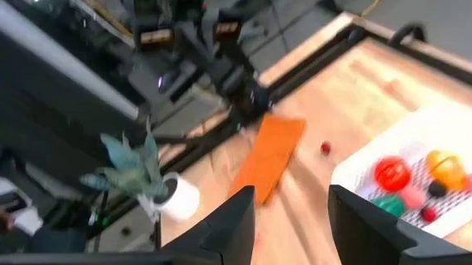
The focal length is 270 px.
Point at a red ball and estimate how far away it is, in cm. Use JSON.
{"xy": [391, 170], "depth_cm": 41.4}
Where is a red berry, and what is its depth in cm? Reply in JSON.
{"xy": [428, 213], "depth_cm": 38.0}
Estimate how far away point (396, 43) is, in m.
0.628
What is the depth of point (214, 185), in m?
0.683
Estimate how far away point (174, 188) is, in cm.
63.0
